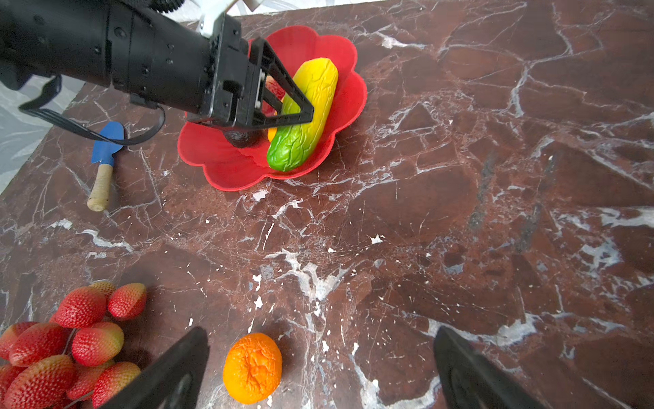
With the red scalloped fruit bowl at (237, 168) held fixed, is a leftward move what the gripper needs to line up with it? Write 1 for yes and 0 for no.
Answer: 1
Looking at this shot, is the small orange ball on the right side of the fingertips? Write 1 for yes and 0 for no.
Answer: 0
With respect to the red scalloped fruit bowl at (237, 168), does the small orange ball appear down or up in the frame?
Answer: down
Imagine the robot picked up the red scalloped fruit bowl at (237, 168) and placed it at the small orange ball. Would it have moved the object closer to the camera or farther from the camera?
Answer: closer
